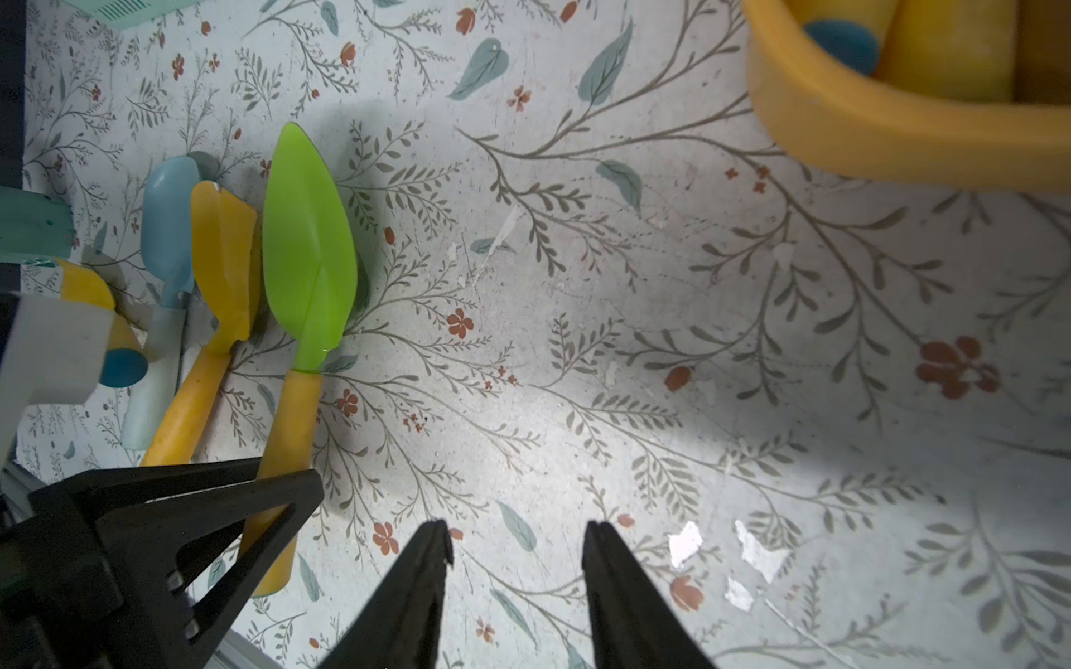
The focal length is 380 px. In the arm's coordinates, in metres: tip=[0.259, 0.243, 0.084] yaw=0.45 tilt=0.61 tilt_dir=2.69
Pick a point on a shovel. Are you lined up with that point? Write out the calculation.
Shovel: at (310, 256)
Spot straight below the gripper: (590, 453)
Gap right in the picture ≈ -0.134 m
Gap up in the picture ≈ 0.084 m
Picture right, in the arm's axes = (cos(yaw), sin(yaw)) = (cos(0.45), sin(0.45)) = (0.900, 0.435)
Picture up, in the arm's axes = (-sin(yaw), cos(yaw)) = (-0.435, 0.900)
Move = gap right * picture right + gap up * picture up = -0.134 * (0.900, 0.435) + 0.084 * (-0.435, 0.900) = (-0.157, 0.017) m
Goal = tip + move = (0.259, 0.243) + (-0.157, 0.017) = (0.102, 0.260) m
Distance to move = sqrt((-0.157)^2 + 0.017^2) = 0.158 m
Lined up (within 0.02 m)? 0.158 >= 0.02, so no
